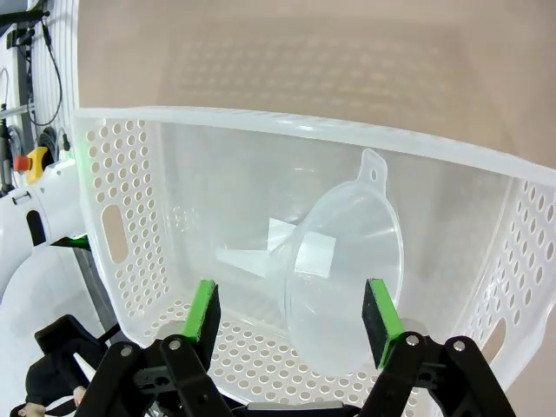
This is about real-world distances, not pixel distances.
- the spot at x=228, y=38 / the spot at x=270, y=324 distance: 9.4 inches
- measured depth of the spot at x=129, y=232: 9.7 inches
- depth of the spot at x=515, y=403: 7.3 inches
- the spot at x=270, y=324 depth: 10.8 inches
